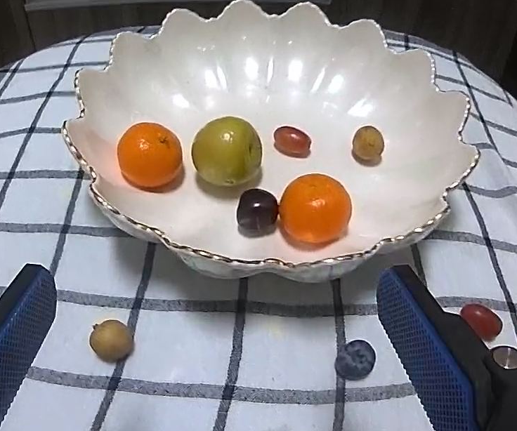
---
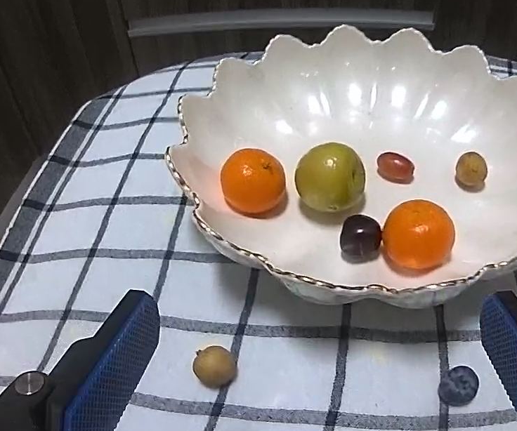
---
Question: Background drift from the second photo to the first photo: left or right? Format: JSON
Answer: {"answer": "left"}

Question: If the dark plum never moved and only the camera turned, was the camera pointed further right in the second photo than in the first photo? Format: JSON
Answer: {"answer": "no"}

